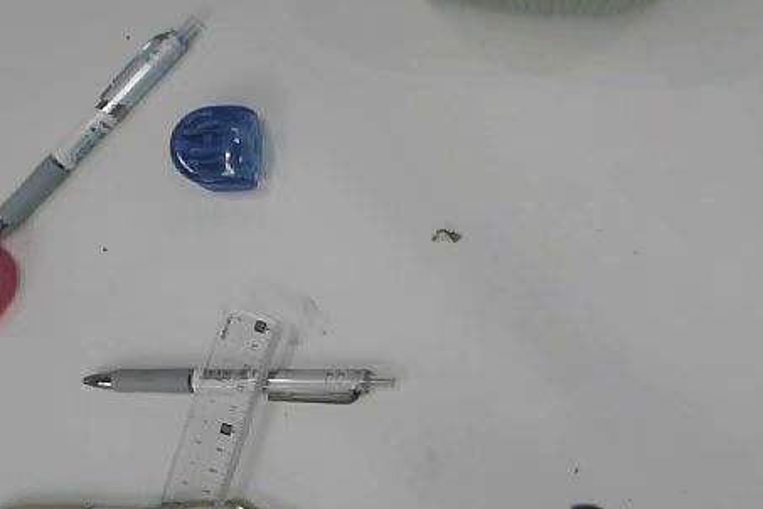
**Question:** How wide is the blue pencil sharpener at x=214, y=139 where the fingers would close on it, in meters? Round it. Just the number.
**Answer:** 0.04

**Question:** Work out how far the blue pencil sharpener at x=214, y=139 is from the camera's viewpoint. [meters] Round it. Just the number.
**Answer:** 0.38

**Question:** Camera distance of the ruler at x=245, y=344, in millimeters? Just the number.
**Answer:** 383

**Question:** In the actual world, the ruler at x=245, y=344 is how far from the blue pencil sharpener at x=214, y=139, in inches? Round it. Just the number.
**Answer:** 4

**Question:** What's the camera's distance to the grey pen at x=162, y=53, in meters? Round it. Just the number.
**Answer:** 0.39

